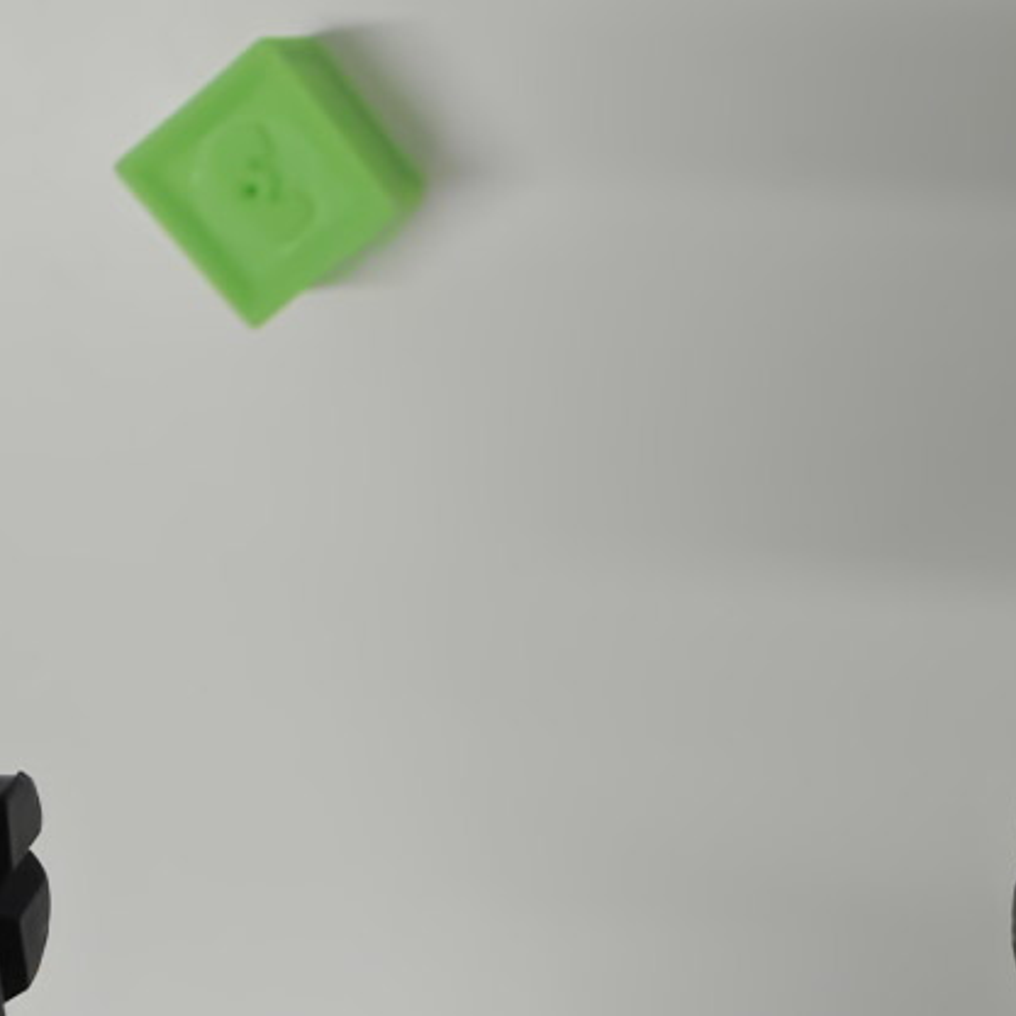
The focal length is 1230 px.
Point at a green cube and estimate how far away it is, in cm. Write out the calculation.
Location: (274, 181)
Endpoints: (202, 88), (352, 263)
Span in pixels = √((352 - 202)² + (263 - 88)²) = 230 px
Real span ≈ 5.8 cm
Depth = focal length · real span / span in pixels = 1230 · 5.8 / 230 = 31.0 cm
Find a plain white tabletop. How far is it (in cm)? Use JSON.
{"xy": [566, 610], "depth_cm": 42.4}
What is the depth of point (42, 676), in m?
0.44
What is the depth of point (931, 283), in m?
0.38
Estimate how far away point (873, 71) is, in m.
0.36
